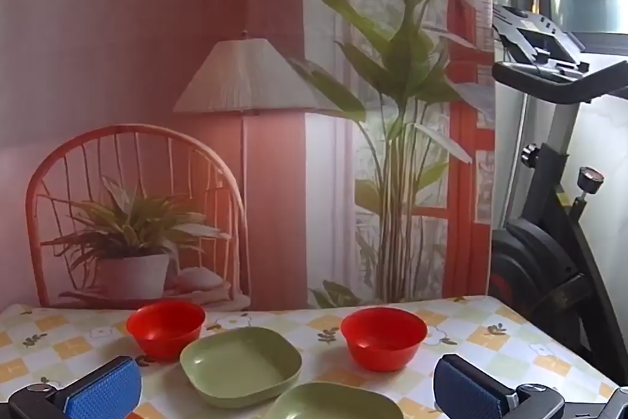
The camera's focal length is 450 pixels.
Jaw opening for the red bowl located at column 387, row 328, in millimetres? 110 mm
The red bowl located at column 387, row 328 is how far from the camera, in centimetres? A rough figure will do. 65 cm
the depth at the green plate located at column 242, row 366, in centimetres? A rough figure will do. 60 cm
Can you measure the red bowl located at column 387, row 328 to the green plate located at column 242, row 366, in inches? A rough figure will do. 9 in
